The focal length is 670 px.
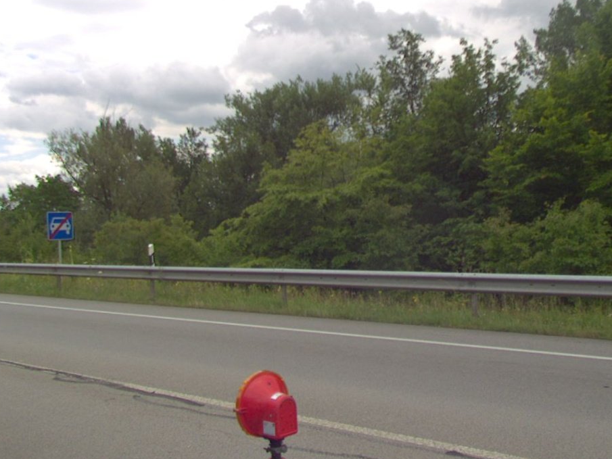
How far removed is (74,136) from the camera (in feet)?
149

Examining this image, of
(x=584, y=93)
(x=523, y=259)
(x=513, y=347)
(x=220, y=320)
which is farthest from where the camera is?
(x=584, y=93)

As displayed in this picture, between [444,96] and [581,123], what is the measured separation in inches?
176

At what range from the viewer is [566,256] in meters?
13.0

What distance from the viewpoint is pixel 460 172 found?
20.5m

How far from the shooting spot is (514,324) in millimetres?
10884

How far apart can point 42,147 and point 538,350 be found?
44896 mm

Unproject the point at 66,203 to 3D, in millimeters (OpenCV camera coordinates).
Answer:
(-16840, -1782, 47801)

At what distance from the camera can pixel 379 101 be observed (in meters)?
23.2

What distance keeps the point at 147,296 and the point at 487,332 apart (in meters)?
9.98

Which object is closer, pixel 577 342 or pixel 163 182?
pixel 577 342

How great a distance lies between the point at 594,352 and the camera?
26.1ft

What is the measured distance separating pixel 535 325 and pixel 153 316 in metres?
6.92

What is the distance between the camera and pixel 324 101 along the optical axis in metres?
73.5

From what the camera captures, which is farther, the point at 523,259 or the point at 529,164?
the point at 529,164

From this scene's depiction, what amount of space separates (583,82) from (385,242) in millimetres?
5749

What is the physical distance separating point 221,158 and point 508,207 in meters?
50.8

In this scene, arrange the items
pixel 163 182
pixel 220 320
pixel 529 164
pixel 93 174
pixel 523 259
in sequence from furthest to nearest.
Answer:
pixel 163 182
pixel 93 174
pixel 529 164
pixel 523 259
pixel 220 320

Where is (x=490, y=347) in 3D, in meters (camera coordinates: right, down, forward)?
(2.33, 1.45, 8.47)

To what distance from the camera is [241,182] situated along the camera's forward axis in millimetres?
62740

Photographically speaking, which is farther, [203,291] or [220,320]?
[203,291]

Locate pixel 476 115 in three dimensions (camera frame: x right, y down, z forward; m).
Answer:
(4.92, -3.19, 19.40)

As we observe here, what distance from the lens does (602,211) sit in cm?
1362
